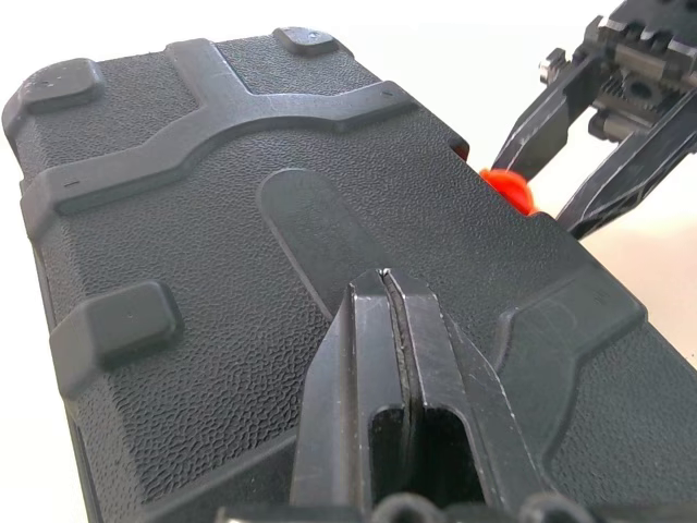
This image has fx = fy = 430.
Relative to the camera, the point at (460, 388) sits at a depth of 6 cm.
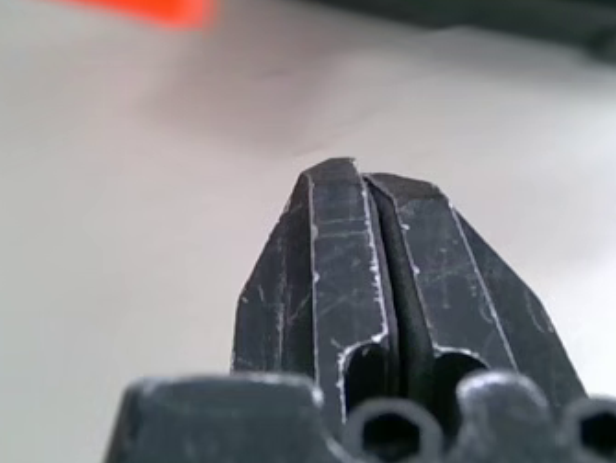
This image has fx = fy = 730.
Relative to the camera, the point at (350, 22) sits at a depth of 15 cm.
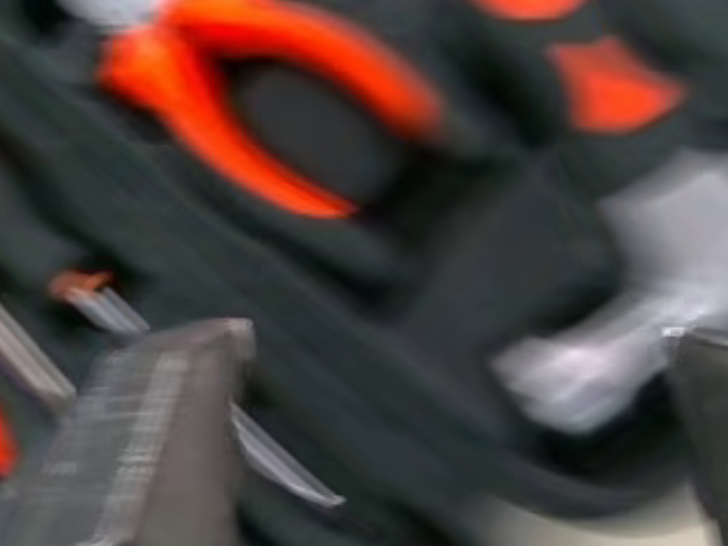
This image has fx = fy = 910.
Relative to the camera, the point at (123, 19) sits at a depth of 24 cm.
